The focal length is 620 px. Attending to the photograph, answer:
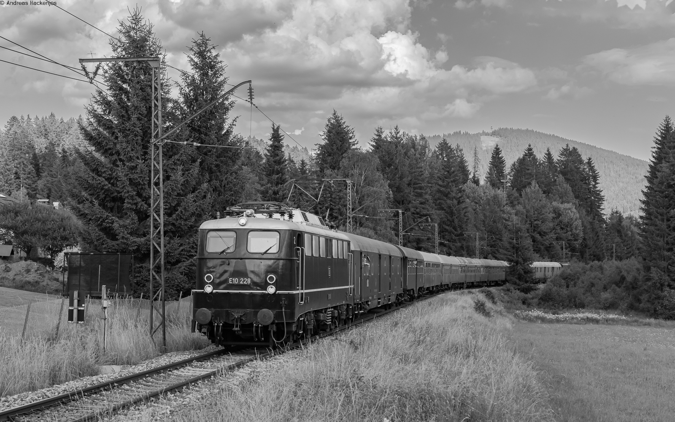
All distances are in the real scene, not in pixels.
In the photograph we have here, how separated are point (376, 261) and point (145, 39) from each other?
16.7 m

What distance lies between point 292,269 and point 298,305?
1.02m

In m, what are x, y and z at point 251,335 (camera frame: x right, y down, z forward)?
(-2.16, 3.13, 15.48)

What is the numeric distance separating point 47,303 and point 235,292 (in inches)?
257

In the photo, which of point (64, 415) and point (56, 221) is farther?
point (56, 221)

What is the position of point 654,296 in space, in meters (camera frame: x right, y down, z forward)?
(31.62, 8.55, 61.34)

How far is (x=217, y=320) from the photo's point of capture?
14.8m

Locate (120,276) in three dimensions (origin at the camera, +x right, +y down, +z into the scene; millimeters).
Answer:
(-6698, 2020, 18969)

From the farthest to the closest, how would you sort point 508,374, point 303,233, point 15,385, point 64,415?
point 303,233 → point 508,374 → point 15,385 → point 64,415

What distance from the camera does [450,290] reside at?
5400cm

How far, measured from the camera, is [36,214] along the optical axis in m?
61.2

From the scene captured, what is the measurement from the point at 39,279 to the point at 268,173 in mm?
21621

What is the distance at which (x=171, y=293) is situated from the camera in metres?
28.9

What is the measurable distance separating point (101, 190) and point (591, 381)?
72.4ft

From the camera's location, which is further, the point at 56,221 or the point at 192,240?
the point at 56,221

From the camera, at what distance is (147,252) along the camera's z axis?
93.7ft

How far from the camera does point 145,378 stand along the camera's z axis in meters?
11.4

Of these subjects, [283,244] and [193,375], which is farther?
[283,244]

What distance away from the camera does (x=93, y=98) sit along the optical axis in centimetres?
2933

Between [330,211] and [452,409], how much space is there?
176 feet

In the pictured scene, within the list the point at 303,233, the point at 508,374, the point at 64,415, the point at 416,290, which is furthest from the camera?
the point at 416,290

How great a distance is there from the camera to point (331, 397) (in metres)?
9.04

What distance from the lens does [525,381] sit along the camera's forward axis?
1432cm
